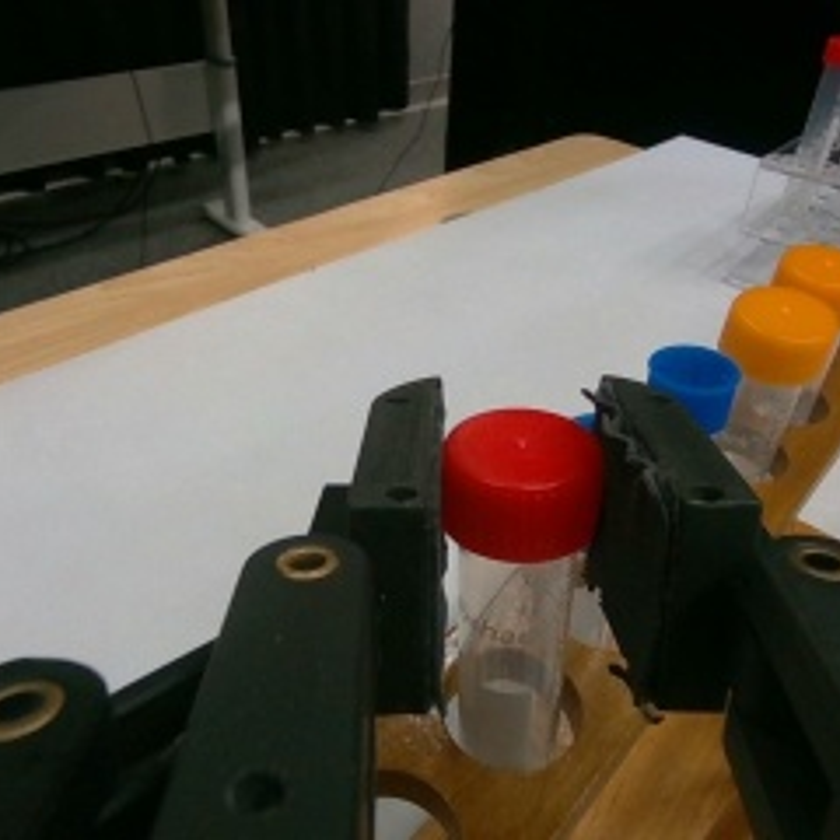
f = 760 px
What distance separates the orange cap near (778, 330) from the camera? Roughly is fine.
0.15 meters
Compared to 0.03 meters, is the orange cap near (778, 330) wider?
no
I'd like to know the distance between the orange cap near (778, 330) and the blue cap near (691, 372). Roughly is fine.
0.02 meters
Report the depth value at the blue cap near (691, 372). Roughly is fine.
0.14 meters
